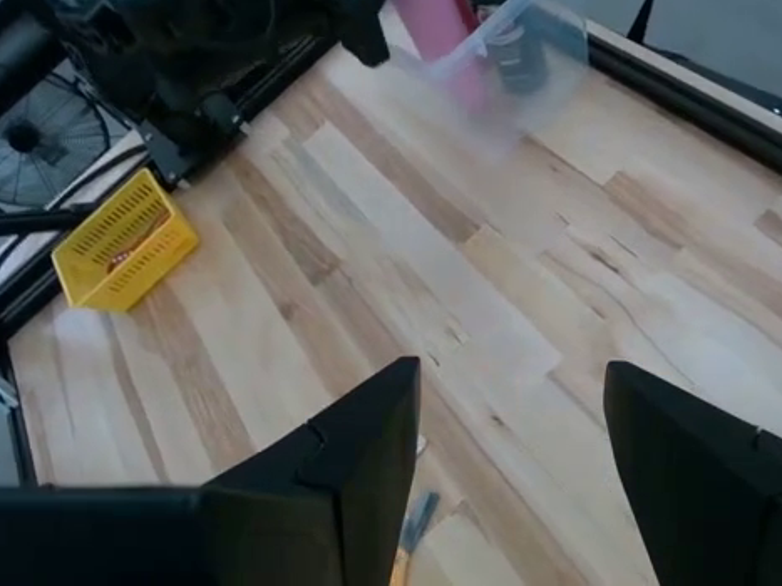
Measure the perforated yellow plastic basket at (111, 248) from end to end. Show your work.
True size ≈ 16.5 cm
Edge pixels: (69, 300), (172, 203)
Apparent size = sqrt((172 - 69)^2 + (300 - 203)^2) = 141 px
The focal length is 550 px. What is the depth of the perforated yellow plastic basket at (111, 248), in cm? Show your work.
Depth = focal length * true size / apparent size = 550 * 16.5 / 141 = 64.4 cm
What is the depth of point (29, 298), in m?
0.69
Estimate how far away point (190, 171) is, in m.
0.69
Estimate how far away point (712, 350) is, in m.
0.40
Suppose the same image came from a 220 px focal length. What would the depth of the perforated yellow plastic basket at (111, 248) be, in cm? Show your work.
Depth = focal length * true size / apparent size = 220 * 16.5 / 141 = 25.7 cm
